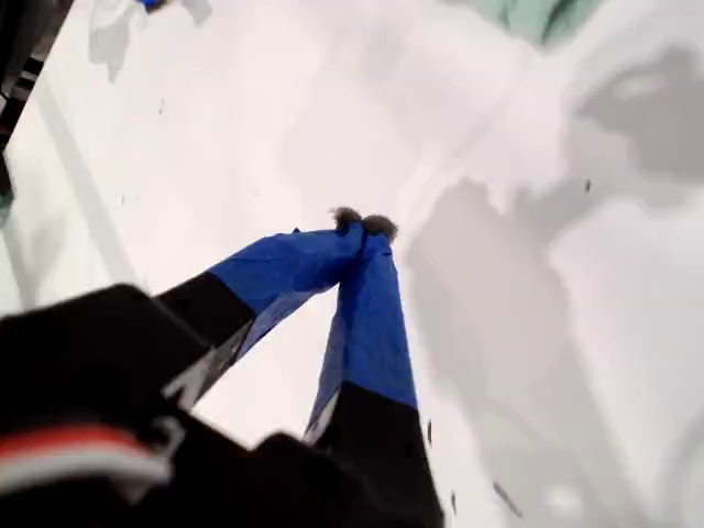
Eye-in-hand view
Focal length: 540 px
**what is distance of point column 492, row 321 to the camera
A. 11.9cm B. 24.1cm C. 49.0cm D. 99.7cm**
B.

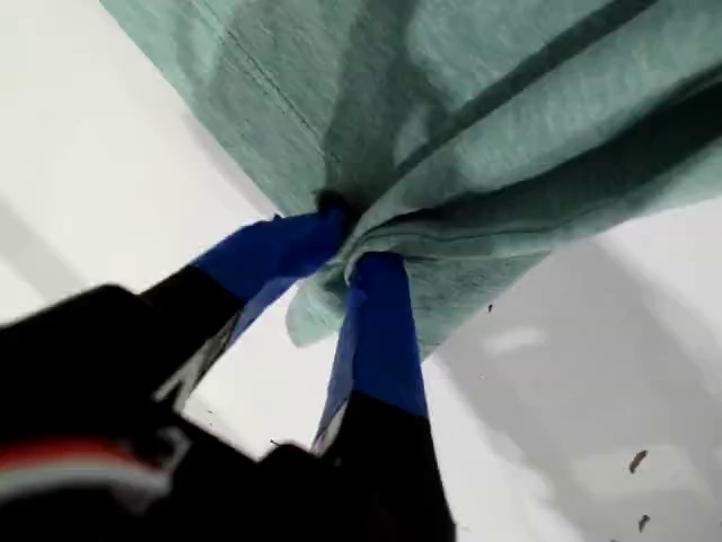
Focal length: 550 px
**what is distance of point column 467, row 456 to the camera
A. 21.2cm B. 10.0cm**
A.

